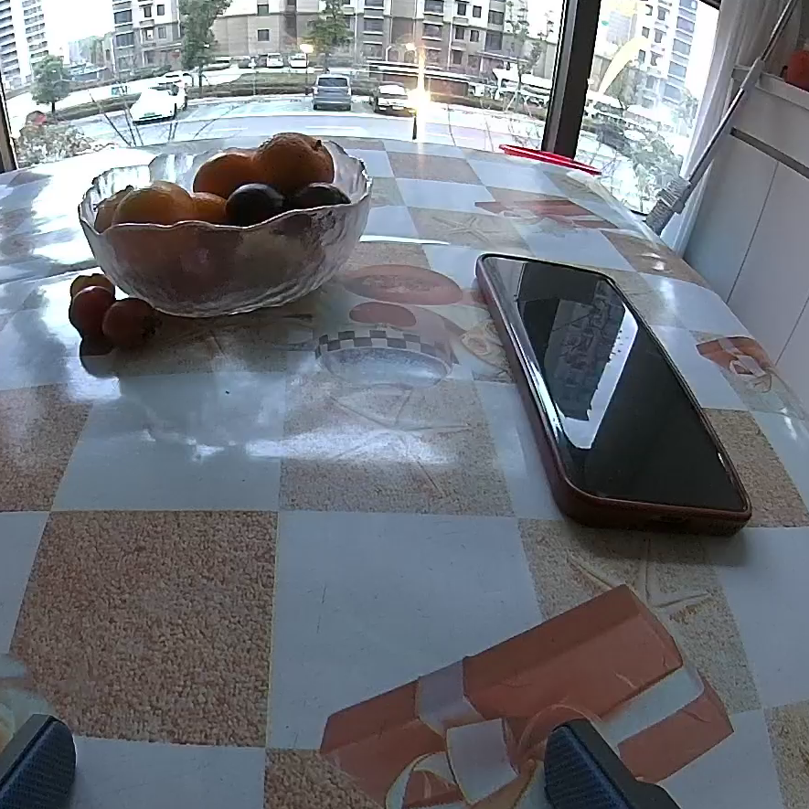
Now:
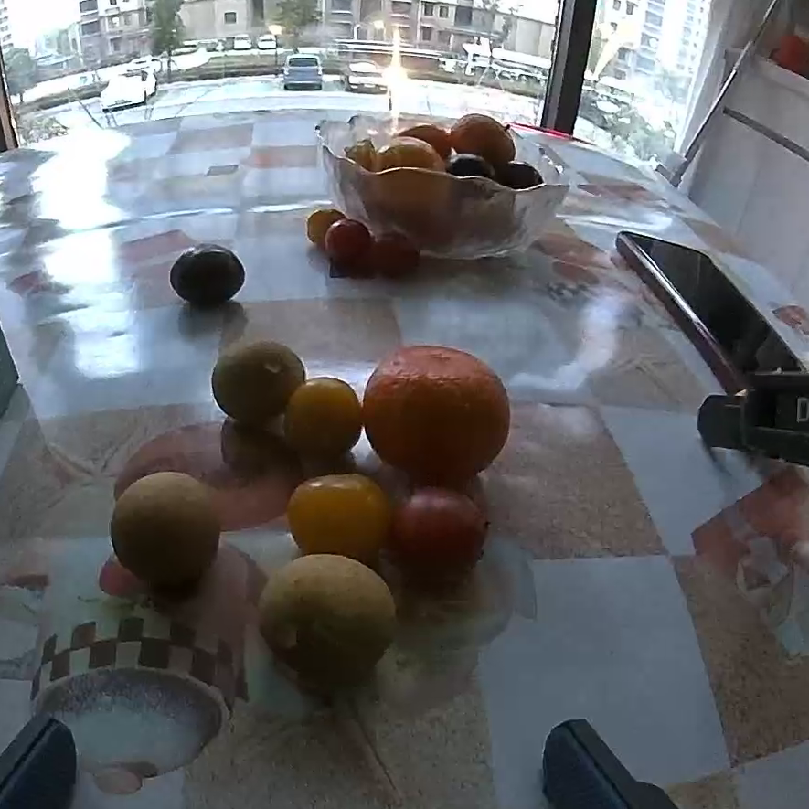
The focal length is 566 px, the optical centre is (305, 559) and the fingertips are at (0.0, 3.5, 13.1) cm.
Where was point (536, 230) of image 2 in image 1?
[333, 267]
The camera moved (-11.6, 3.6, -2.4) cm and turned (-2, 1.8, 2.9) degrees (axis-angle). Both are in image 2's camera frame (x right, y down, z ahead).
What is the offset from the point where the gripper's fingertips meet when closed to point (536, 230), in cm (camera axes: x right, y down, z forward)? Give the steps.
In image 1: (333, 267)
Lens distortion: too large to triangulate
Depth ≈ 21.9 cm
Right of the camera ≈ 10.9 cm
Down from the camera ≈ -15.6 cm
Offset = (right, down, depth) - fingertips = (10.9, -15.6, 21.9) - (0.0, 3.5, 13.1) = (10.9, -19.1, 8.8) cm
If I closed now, would that point be between the fingertips? no
